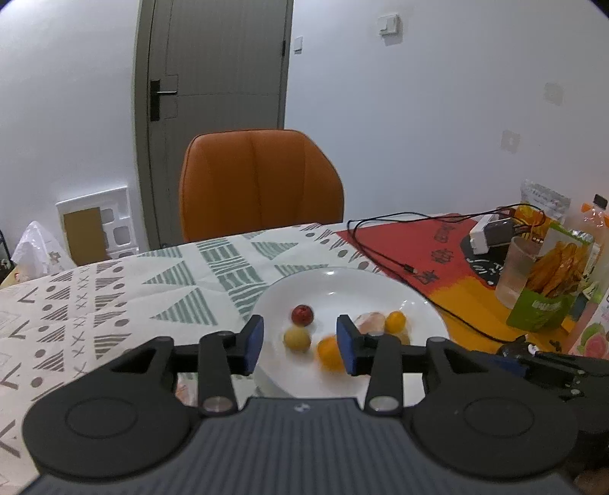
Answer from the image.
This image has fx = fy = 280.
1. how far away is the patterned cloth near (114, 297) from the camera in this shot
Report lengths in metres.
0.313 meters
2. how far point (407, 43) from the patterned cloth near (114, 297)
Report lengths in metres.
1.083 meters
3. Which of point (407, 43) and point (257, 102) is the camera farther from?
point (257, 102)
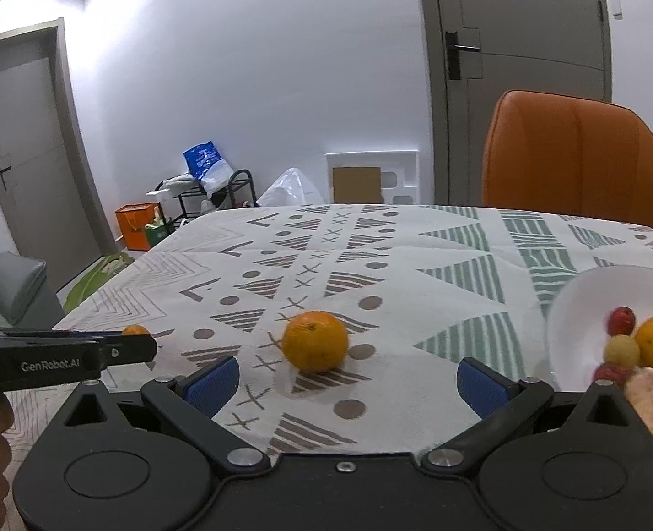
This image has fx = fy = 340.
4. how far away is the larger orange near (316, 347) from the camera in this shot
Report lengths in metres.
0.203 meters
5. how far point (526, 19) from the larger orange near (316, 347)
Report lengths in metres.
1.609 meters
6. Which of the white bowl near (584, 304) and point (526, 19) is the camera farther from?
point (526, 19)
